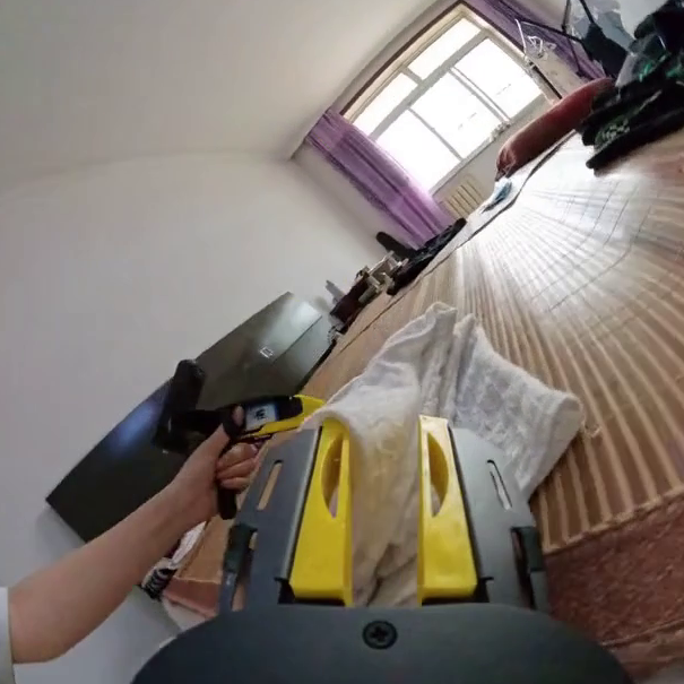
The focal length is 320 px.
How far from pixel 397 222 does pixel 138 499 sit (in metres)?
6.201

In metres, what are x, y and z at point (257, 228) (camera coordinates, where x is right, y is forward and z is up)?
(-1.196, 4.305, 1.588)

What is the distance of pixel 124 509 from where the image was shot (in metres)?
1.529

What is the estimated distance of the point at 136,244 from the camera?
2.885 meters

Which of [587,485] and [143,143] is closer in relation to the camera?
[587,485]

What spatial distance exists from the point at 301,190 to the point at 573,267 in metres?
6.217

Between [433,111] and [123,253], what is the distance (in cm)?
602.0

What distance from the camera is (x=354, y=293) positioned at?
3.961 m

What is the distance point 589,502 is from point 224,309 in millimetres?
3335

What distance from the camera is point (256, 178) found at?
5.102m

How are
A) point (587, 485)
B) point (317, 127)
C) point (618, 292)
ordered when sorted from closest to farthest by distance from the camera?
point (587, 485) < point (618, 292) < point (317, 127)

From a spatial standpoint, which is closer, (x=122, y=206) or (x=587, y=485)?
(x=587, y=485)

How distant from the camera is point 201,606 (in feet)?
1.949

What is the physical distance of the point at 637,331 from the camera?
22.4 centimetres

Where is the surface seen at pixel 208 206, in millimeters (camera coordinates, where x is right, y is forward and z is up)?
(-1791, 3927, 1825)

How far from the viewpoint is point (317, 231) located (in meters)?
5.278

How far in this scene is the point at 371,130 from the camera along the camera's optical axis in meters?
5.973

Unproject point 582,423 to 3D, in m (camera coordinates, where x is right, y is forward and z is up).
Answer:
(0.202, 0.213, -0.064)

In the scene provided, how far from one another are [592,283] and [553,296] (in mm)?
75

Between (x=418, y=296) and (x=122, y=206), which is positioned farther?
(x=122, y=206)

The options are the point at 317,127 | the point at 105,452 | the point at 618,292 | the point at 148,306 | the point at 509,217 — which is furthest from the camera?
the point at 317,127

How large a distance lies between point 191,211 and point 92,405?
2.737m

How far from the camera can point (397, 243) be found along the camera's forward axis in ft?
21.171
